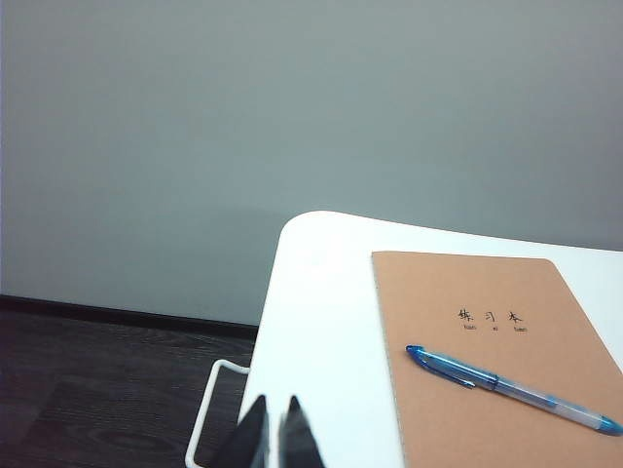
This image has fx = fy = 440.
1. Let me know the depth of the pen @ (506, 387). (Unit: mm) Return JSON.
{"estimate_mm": 315}
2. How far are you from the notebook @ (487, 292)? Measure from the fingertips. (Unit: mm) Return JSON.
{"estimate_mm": 346}
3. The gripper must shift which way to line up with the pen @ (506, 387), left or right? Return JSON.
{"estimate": "right"}
